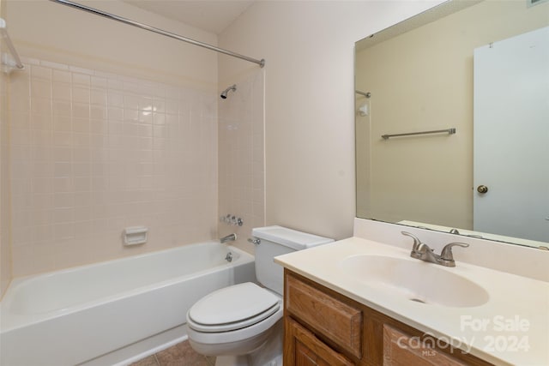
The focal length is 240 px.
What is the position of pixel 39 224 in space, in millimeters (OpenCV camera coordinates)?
(-1690, 297, 1763)

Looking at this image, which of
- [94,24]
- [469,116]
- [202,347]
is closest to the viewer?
[469,116]

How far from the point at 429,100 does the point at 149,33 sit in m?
2.31

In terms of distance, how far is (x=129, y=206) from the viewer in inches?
83.4

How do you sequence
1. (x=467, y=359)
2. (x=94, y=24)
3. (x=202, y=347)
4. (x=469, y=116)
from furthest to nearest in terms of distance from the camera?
1. (x=94, y=24)
2. (x=202, y=347)
3. (x=469, y=116)
4. (x=467, y=359)

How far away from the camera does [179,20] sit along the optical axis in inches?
90.1

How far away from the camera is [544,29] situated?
0.81 meters

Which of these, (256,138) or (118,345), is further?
(256,138)

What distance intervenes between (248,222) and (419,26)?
68.8 inches

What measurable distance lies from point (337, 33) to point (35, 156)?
2186mm

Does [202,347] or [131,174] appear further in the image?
[131,174]

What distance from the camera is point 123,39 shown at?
2.05m

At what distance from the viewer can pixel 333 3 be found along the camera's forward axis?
1.41 meters

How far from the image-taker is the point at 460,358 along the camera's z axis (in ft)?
1.73

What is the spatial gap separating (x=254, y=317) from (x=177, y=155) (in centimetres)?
170

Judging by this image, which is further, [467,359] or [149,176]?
[149,176]

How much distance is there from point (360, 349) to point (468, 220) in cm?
67

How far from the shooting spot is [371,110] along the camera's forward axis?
4.18 ft

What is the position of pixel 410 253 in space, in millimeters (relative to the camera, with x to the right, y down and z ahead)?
(578, 299, 1041)

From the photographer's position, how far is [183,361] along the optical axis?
1.56m

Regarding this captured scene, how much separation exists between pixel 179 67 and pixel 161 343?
2311mm

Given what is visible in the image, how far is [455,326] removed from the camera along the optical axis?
553 millimetres

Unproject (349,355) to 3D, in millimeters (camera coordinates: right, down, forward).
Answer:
(228, 524, 744)
